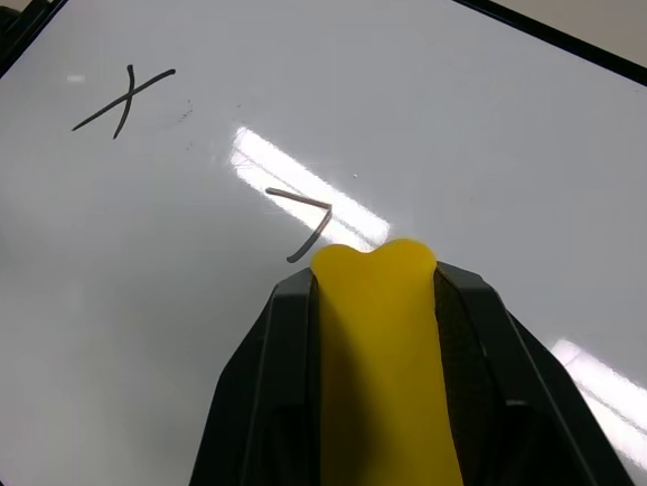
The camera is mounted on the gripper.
1. The hooked remnant seen at (328, 208) or the spot at pixel (420, 372), farther from camera?
the hooked remnant seen at (328, 208)
2. The spot at pixel (378, 312) or the spot at pixel (74, 169), farther from camera?
the spot at pixel (74, 169)
3. The spot at pixel (347, 439) or the spot at pixel (205, 75), farther from camera?
the spot at pixel (205, 75)
4. Tell me the distance between the camera and the spot at pixel (24, 34). Roughly is fine.
164 mm
